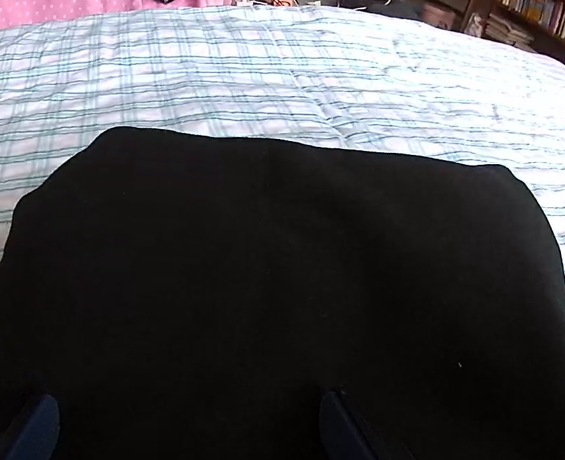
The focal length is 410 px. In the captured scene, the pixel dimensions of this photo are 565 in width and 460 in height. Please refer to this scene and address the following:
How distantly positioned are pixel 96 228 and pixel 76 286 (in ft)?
0.079

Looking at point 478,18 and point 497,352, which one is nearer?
point 497,352

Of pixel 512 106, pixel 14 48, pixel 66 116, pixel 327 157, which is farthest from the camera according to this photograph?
pixel 512 106

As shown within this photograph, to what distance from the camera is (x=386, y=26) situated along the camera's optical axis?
59.5 centimetres

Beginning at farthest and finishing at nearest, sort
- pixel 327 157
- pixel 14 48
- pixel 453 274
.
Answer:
pixel 14 48 > pixel 327 157 > pixel 453 274

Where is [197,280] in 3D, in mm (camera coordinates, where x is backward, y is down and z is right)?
(-126, 16, -27)

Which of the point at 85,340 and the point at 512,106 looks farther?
the point at 512,106

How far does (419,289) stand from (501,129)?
39.4cm

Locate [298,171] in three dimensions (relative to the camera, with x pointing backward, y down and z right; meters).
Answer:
(-0.169, -0.024, 0.007)

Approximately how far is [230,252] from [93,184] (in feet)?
0.198

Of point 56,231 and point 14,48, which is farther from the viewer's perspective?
point 14,48

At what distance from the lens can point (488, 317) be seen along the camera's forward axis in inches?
5.67

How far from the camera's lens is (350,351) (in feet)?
0.413

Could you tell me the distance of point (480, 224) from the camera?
0.179 meters

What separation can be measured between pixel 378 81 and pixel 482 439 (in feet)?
1.400

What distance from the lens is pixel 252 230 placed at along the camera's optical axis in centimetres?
14.4

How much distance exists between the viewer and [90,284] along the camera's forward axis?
0.384 feet

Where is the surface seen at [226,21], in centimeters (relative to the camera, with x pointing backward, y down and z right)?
(-50.6, -28.7, -6.1)

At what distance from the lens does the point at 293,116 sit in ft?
1.180

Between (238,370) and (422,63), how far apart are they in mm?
558

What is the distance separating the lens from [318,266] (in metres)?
0.142

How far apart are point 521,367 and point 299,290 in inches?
3.77

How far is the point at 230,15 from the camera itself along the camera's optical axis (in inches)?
20.50
